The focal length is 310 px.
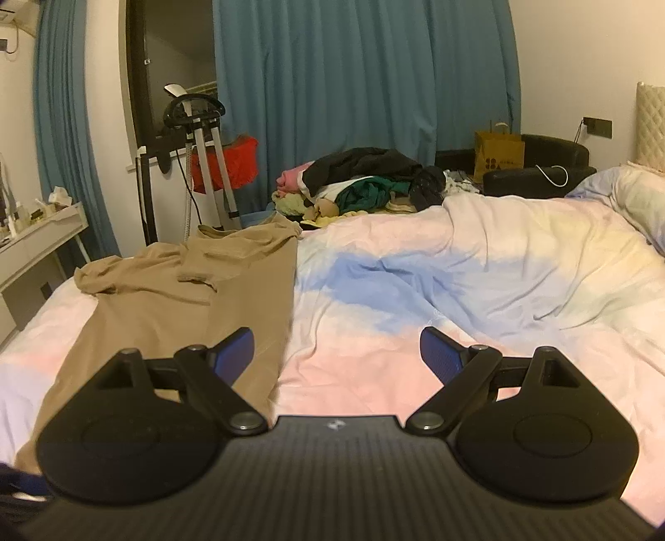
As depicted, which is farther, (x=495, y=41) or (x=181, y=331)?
(x=495, y=41)

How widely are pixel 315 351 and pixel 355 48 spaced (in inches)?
60.54

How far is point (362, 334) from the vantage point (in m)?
0.359

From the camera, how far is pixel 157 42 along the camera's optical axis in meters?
1.312

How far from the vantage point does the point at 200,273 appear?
18.87 inches

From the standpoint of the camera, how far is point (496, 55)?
139.3 cm

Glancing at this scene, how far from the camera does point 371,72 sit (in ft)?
4.556

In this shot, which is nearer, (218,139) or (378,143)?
(218,139)

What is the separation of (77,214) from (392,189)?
67.66 inches

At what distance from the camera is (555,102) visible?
1.227 metres

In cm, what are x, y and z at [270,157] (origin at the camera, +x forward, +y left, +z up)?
(150.4, 34.9, 52.5)

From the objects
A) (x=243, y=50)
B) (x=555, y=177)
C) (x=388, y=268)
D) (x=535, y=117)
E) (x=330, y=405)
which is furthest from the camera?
(x=535, y=117)

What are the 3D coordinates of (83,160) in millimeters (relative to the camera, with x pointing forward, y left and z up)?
(1303, 1516, 589)

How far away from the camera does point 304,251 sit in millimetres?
557

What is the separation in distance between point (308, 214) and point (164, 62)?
4.533ft

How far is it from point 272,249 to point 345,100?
47.76 inches

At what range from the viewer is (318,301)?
428 mm

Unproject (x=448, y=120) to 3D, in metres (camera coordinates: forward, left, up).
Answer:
(1.538, -0.614, 0.781)

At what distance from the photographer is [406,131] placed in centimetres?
149.5

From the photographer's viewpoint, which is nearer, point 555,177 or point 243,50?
point 555,177

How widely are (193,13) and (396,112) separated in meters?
1.402

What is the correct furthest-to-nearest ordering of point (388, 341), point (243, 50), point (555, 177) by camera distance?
point (243, 50), point (555, 177), point (388, 341)

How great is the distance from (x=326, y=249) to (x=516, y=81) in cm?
179.5
